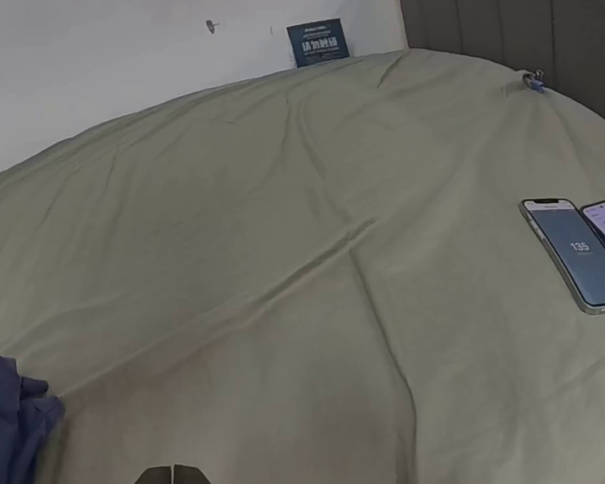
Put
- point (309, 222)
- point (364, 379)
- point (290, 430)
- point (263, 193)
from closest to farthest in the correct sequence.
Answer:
point (290, 430)
point (364, 379)
point (309, 222)
point (263, 193)

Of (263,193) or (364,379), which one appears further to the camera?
(263,193)

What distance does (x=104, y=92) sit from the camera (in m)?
1.03

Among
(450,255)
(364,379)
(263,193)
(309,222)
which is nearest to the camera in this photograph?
(364,379)

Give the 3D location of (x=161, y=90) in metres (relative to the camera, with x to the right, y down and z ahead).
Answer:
(-0.407, -0.500, 1.085)

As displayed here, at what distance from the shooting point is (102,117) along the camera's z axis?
3.505 ft

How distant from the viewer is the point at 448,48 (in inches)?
34.20

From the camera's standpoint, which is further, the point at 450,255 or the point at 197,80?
the point at 197,80

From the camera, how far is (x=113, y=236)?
0.40 meters

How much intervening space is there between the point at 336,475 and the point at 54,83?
4.214 ft

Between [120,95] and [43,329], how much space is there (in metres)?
1.00

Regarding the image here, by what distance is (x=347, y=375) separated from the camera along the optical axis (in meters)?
0.23

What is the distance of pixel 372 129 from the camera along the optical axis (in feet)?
1.74

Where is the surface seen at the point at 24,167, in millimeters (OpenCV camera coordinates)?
(-753, -252, 842)

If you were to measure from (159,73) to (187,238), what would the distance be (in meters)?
0.92

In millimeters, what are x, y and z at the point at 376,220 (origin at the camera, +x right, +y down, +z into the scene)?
(71, -22, 360)

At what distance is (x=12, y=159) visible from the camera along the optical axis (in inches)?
40.53

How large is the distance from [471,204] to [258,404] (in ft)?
0.94

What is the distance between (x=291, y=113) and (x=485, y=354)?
1.704 ft

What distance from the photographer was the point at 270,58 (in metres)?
1.12

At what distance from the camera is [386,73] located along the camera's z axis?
2.522ft

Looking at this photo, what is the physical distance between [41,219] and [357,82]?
655 millimetres

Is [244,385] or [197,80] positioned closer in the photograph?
[244,385]
